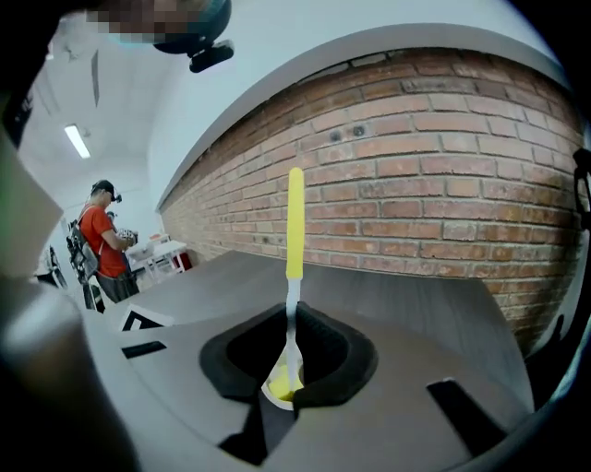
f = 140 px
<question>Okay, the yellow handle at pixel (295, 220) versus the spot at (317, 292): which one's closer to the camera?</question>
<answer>yellow handle at pixel (295, 220)</answer>
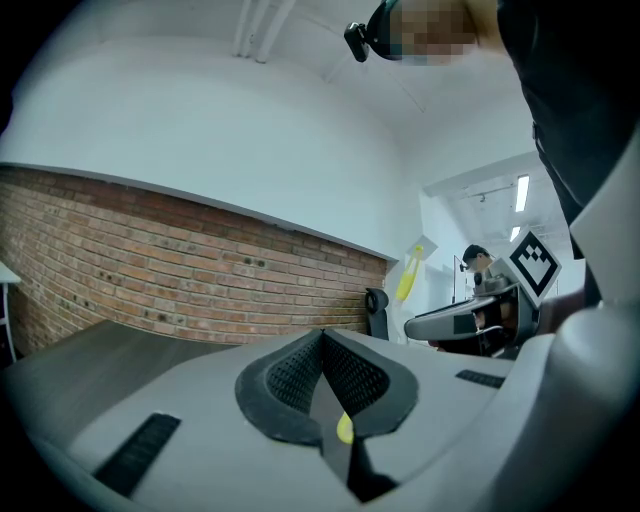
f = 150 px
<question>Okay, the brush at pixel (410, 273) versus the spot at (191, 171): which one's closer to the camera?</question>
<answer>brush at pixel (410, 273)</answer>
